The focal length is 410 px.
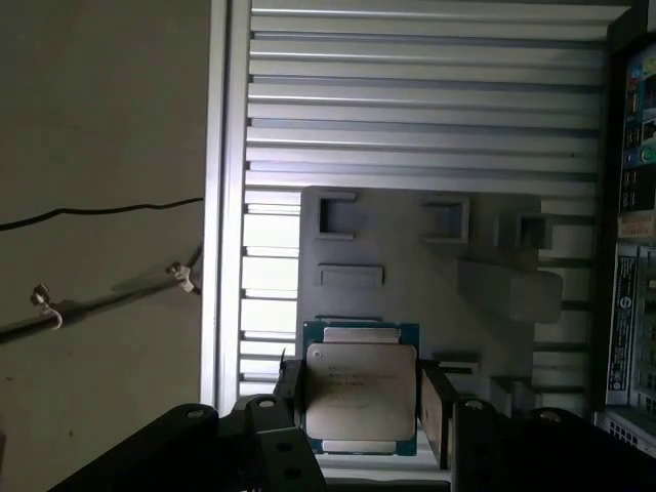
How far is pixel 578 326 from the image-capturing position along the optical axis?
14.71 inches

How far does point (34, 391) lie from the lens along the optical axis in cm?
124.0

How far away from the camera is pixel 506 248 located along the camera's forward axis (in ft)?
1.15

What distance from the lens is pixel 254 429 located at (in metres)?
0.10

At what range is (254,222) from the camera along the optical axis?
377mm

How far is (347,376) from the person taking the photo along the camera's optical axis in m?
0.16

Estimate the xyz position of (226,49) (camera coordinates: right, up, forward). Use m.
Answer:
(-0.096, 0.187, 0.373)

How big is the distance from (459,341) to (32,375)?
4.540 ft

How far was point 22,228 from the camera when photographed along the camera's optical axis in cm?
121.4

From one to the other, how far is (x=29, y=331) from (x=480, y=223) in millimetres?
469

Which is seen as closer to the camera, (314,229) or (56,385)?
(314,229)

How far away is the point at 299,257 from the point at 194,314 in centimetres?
94.4

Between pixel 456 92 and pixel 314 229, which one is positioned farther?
pixel 456 92

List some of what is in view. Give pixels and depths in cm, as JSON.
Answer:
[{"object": "cpu", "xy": [361, 374], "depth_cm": 15.6}]

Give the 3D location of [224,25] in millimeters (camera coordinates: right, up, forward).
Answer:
(-96, 208, 371)

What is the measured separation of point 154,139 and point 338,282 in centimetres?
105.4

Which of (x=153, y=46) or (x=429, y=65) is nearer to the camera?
(x=429, y=65)

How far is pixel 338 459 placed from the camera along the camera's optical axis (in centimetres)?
38.7
